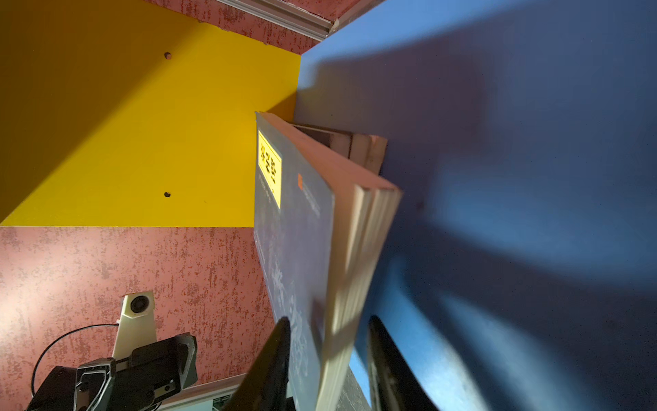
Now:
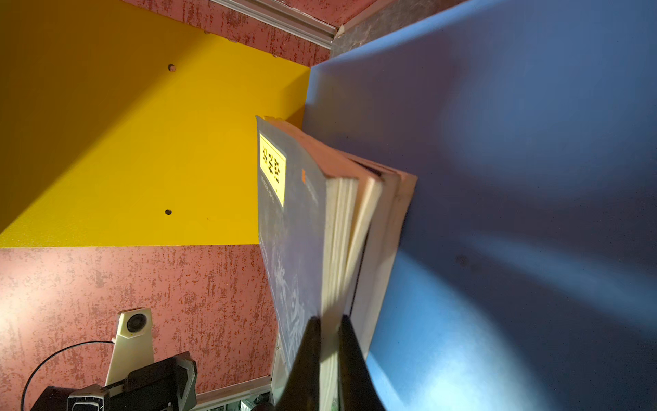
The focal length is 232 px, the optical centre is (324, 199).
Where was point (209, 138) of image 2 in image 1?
[205, 123]
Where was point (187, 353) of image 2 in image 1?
[188, 333]
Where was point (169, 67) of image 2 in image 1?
[166, 55]
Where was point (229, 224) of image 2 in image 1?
[225, 208]
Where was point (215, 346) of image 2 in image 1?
[218, 337]
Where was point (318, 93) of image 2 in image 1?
[308, 78]
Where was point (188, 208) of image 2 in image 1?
[186, 191]
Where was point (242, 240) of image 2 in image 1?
[238, 223]
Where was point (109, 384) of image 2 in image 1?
[115, 359]
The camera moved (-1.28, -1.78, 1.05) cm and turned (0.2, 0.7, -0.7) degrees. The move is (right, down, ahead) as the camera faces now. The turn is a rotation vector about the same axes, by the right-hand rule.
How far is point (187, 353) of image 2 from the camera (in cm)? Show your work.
In image 1: (188, 333)
Lens distortion: small, but non-square pixels can throw off triangulation
Depth by eye ≈ 33.2 cm
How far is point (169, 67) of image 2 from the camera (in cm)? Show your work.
In image 1: (166, 55)
Lens distortion: small, but non-square pixels can throw off triangulation
Depth by eye ≈ 20.8 cm
